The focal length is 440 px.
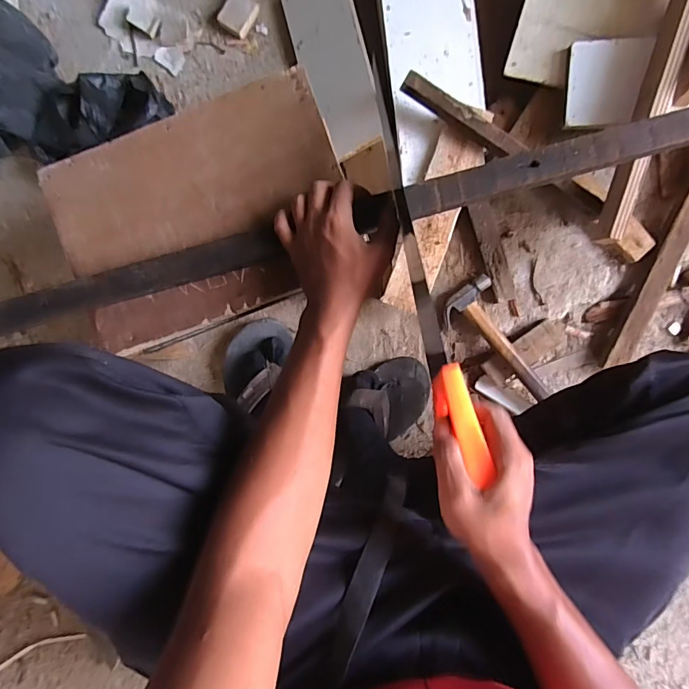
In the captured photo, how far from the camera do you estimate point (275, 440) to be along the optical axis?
12.85 inches

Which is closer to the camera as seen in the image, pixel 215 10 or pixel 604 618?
pixel 604 618

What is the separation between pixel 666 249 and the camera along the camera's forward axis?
25.48 inches

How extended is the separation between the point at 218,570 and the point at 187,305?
0.994ft

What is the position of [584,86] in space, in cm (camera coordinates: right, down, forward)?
(32.0, -34.0, 61.5)

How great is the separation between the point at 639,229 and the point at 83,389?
0.74 meters

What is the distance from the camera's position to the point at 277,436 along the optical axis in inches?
12.93

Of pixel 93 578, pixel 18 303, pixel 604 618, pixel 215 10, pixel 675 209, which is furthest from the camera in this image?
pixel 215 10

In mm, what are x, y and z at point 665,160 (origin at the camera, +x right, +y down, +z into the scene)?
(463, -260, 657)

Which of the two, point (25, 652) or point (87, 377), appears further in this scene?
point (25, 652)

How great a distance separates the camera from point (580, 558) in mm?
414

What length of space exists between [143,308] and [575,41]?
658 mm

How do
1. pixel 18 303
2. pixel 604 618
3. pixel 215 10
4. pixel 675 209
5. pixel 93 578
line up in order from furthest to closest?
pixel 215 10 > pixel 675 209 > pixel 18 303 > pixel 604 618 > pixel 93 578

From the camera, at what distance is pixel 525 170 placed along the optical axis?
0.45 metres

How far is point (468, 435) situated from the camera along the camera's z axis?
33.5 centimetres

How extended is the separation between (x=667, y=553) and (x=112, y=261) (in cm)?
64.3

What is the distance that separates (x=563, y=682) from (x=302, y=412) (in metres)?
0.28

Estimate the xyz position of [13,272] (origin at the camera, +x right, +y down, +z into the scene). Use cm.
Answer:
(-54.4, -11.4, 72.7)

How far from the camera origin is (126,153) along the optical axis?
0.50m

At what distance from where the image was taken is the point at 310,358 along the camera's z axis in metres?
0.37

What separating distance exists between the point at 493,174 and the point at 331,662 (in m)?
0.47

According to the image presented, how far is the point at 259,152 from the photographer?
1.591 ft

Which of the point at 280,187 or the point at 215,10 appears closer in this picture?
the point at 280,187
